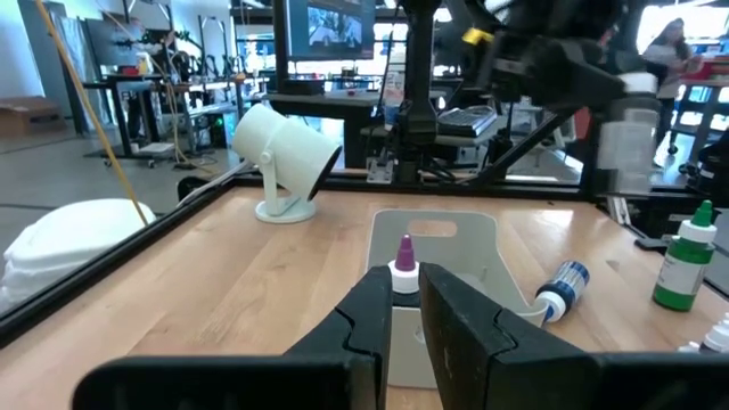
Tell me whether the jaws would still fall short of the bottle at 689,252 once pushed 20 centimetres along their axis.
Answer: yes
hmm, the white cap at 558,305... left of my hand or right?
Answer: right
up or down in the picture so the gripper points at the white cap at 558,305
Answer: down
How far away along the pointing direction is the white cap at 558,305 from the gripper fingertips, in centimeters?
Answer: 21.5 centimetres
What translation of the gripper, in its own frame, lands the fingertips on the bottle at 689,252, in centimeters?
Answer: 32.0 centimetres right; 11.4 centimetres down; 24.3 centimetres forward
